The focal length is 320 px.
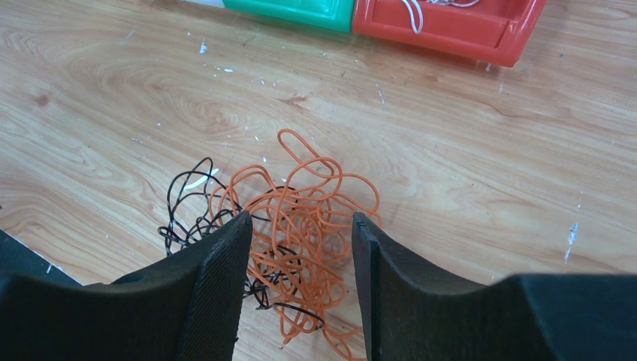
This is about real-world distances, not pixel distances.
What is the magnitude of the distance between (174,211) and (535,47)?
12.23 inches

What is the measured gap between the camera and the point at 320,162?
0.808 feet

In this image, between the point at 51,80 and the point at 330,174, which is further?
the point at 51,80

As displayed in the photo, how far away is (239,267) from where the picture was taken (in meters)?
0.117

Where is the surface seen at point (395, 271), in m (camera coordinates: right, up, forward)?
(0.020, -0.023, 0.080)

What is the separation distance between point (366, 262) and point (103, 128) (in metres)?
0.297

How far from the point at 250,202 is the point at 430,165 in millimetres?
130

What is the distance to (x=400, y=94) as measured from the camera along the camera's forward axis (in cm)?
25.5

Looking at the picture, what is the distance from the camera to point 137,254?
0.245 m

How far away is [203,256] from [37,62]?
39.7cm

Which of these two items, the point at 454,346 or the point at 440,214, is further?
the point at 440,214

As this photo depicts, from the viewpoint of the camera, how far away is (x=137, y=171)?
272mm

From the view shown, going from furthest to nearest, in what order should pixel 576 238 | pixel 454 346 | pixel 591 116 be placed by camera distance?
pixel 591 116, pixel 576 238, pixel 454 346

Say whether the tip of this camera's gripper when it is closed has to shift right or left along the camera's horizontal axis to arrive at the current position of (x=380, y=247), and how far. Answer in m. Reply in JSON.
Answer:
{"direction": "right", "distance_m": 0.026}

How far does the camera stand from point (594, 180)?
8.21 inches

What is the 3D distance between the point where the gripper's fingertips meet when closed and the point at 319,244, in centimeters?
7.6

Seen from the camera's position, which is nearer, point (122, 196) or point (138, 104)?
point (122, 196)

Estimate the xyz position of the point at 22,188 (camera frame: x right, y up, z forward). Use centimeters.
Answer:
(-26.4, -0.9, 28.7)

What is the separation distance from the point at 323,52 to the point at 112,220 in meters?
0.226

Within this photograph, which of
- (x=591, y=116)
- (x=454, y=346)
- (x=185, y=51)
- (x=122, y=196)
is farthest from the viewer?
(x=185, y=51)

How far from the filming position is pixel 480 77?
0.817 feet

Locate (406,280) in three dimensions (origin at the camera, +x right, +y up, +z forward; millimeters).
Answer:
(20, -22, 71)

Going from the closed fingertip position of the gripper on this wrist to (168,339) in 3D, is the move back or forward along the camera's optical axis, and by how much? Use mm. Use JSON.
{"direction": "back", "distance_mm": 87}

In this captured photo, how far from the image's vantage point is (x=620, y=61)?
23.4 cm

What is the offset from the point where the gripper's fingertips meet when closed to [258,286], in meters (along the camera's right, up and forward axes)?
(-0.033, -0.054, 0.070)

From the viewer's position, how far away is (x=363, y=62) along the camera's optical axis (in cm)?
27.2

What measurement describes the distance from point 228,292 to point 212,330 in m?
0.016
